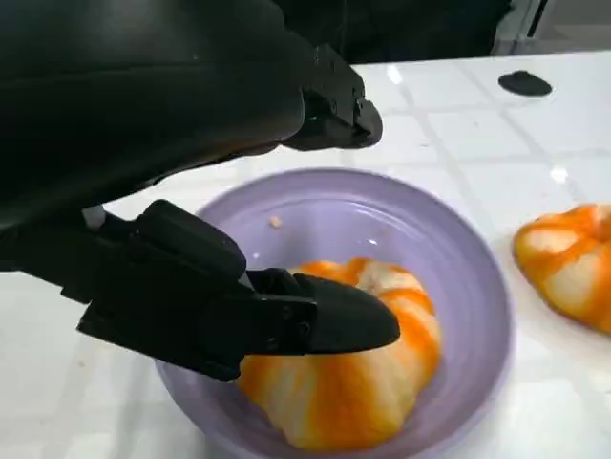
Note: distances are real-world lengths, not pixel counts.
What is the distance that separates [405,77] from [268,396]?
1.316 ft

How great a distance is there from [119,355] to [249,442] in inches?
3.78

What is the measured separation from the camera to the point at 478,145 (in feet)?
1.138

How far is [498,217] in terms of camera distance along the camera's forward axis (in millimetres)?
281

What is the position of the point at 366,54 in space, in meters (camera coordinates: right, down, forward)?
(0.093, -0.297, 0.630)

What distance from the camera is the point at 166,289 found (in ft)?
0.287

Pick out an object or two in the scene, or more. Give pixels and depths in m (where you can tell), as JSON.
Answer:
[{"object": "bread", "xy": [344, 392]}, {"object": "plate", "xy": [477, 277], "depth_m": 0.222}]

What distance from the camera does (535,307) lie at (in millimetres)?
227

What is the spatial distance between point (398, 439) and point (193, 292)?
128 mm

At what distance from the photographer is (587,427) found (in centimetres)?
17.9

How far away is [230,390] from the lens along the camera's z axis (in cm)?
18.5

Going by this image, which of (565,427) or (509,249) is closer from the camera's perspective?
(565,427)

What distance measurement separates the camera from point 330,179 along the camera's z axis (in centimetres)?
27.4

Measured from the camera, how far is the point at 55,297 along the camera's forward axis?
234 millimetres

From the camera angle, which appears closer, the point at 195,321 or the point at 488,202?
the point at 195,321

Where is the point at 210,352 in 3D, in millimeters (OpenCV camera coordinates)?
(-26, 31, 97)
